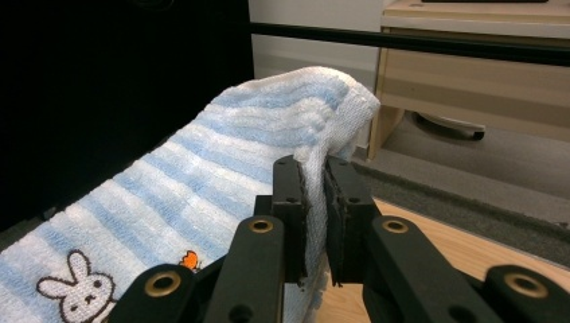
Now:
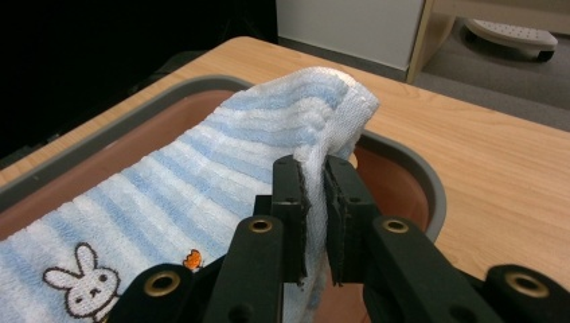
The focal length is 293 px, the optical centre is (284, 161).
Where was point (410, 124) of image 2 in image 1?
hidden
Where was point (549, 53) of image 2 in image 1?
[481, 133]
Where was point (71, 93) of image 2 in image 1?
[74, 171]
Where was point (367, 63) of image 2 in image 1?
hidden
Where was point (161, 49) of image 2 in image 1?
[157, 131]
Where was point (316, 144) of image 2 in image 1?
moved
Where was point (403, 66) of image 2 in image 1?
[364, 144]
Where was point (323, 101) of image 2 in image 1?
moved
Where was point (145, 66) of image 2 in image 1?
[142, 146]
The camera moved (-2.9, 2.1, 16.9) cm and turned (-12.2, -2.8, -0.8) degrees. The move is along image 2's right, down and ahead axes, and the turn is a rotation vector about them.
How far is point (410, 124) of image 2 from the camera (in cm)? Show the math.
In image 1: hidden, so can't triangulate
Depth ≈ 29.7 cm
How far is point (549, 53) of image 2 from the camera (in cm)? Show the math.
In image 1: (481, 133)
Lens distortion: small
Without the rotation = (481, 133) rotated by (12.2, 2.8, 0.8) degrees = (513, 69)
Parallax in x = 513 − 549 = -36 px
Pixels from centre = 513 − 284 = 229 px
Depth = (focal length × move right − pixels from centre × move ahead) ÷ parallax = (293 × (-2.9) − 229 × 16.9) ÷ (-36) = (-849.7 − 3870.1) ÷ (-36) = -4719.8 ÷ (-36) = 131.1 cm
